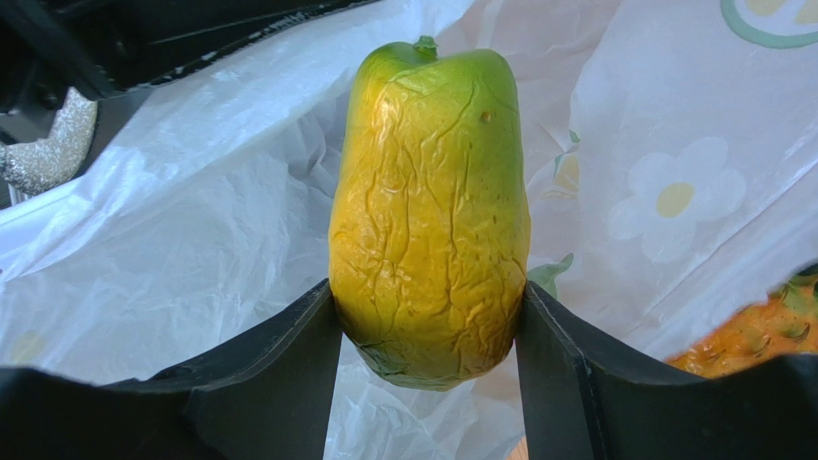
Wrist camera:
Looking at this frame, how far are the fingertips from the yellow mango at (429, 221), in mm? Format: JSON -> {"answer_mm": 48}
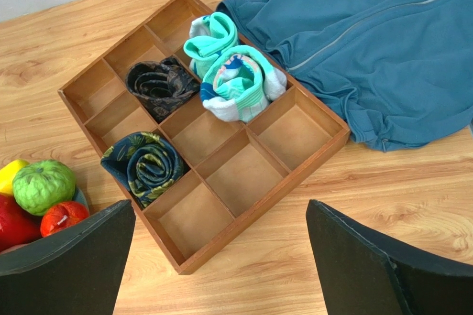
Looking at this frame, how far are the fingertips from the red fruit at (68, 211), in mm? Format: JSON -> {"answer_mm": 303}
